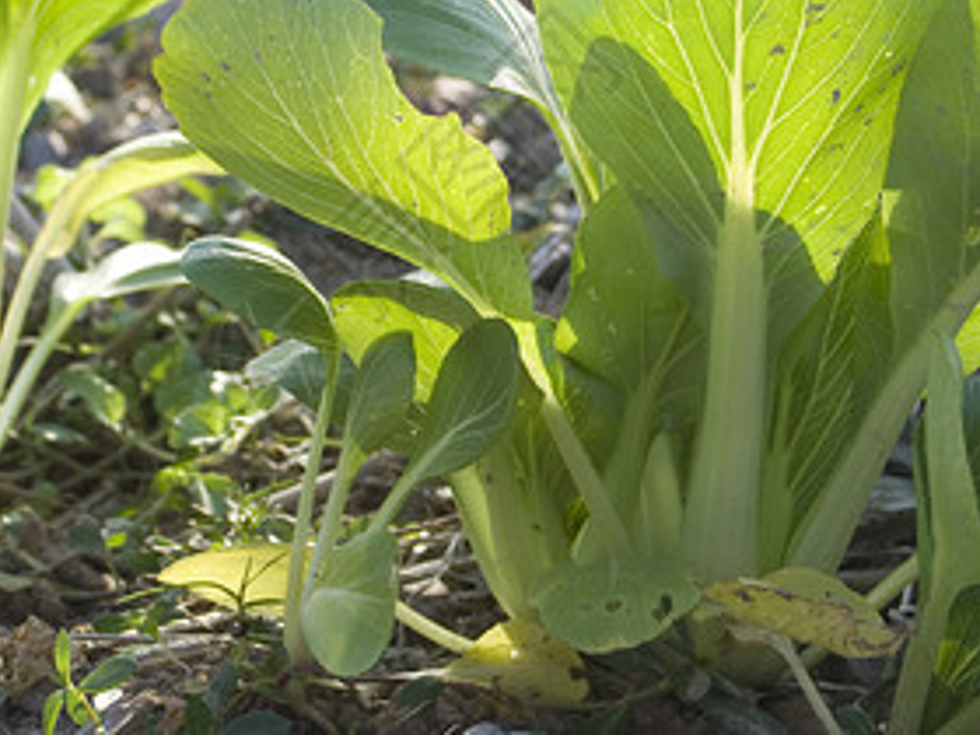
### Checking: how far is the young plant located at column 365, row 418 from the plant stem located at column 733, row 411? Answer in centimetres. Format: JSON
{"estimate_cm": 9.4}

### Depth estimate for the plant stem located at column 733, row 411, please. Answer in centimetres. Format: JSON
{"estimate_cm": 69.2}

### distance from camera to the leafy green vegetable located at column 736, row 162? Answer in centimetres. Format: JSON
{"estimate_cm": 68.0}

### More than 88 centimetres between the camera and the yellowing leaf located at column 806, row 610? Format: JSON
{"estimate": false}

